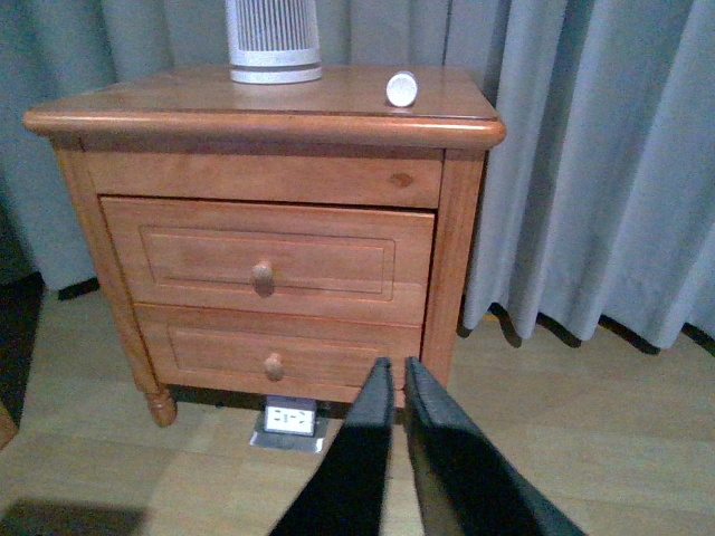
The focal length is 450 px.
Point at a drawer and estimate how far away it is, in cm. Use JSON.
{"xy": [266, 260], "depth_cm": 53.2}
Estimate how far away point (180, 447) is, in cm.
70.5
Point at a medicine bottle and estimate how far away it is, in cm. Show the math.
Position in the image: (401, 88)
Endpoints: (385, 89), (417, 89)
Apparent size = 417 - 385 = 32 px
Real size: about 3.1 cm
Distance = focal length * real size / apparent size = 450 * 3.1 / 32 = 43.6 cm
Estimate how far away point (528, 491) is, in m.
0.062
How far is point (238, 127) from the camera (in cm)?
43.8
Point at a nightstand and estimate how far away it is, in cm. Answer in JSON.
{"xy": [469, 223], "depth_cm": 47.2}
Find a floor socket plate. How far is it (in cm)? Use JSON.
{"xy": [292, 420], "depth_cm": 71.4}
